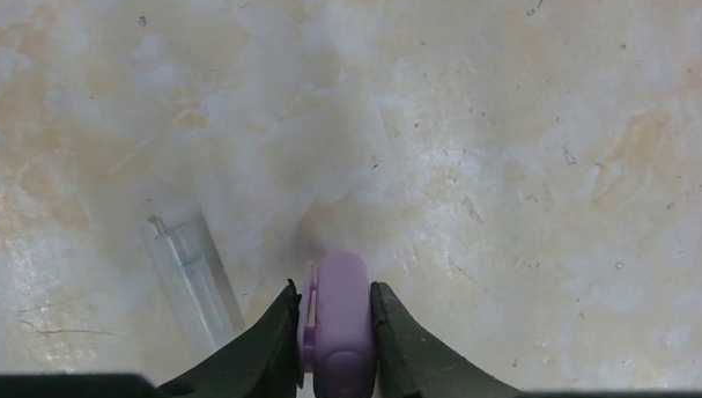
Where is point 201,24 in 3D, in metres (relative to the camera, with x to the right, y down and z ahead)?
(-0.042, -0.048, 0.141)

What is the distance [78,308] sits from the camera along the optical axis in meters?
0.143

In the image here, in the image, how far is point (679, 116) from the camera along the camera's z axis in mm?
180

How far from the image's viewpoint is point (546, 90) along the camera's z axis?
0.168m

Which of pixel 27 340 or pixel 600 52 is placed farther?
pixel 600 52

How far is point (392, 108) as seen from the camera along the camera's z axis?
0.157m

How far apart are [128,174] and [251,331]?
68mm

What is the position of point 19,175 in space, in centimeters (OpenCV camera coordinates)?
(-9.2, -0.7, 13.5)

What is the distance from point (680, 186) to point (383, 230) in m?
0.113

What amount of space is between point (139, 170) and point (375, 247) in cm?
7.5

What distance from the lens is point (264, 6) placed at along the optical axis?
0.473 feet

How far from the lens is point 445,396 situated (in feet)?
0.229

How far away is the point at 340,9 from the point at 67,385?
135 millimetres

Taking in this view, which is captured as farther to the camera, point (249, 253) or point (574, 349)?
point (574, 349)

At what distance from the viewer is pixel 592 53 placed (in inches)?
6.68

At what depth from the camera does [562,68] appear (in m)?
0.168

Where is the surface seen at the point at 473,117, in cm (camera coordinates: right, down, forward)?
(3.9, -2.6, 16.3)

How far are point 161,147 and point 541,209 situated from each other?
0.125 m

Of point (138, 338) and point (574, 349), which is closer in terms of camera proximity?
point (138, 338)

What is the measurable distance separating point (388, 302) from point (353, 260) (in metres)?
0.020

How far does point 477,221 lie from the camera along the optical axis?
0.552 ft
